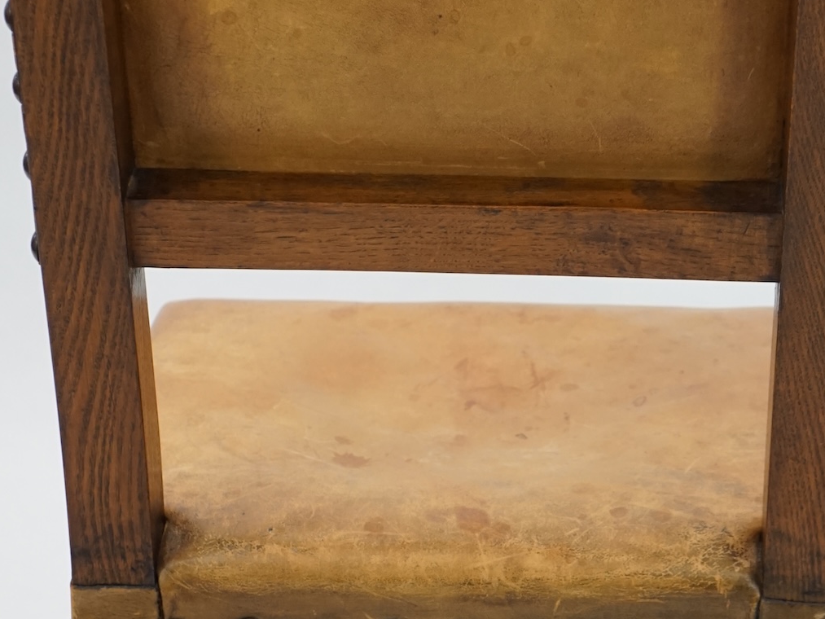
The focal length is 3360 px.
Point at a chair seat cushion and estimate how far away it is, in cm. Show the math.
Position in the image: (463, 468)
Edge pixels: (162, 464), (761, 477)
Size in the image = sqrt((761 - 162)^2 + (477 - 464)^2) = 599 px
Real size ≈ 34.4 cm
Distance = focal length * real size / size in the image = 3360 * 34.4 / 599 = 193.0 cm
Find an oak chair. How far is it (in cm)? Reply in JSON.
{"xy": [449, 91], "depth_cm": 173.1}
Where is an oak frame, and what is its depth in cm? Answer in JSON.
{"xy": [463, 223], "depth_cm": 174.6}
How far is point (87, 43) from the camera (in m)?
1.695
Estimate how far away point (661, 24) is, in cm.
171.3
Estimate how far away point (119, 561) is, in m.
1.834
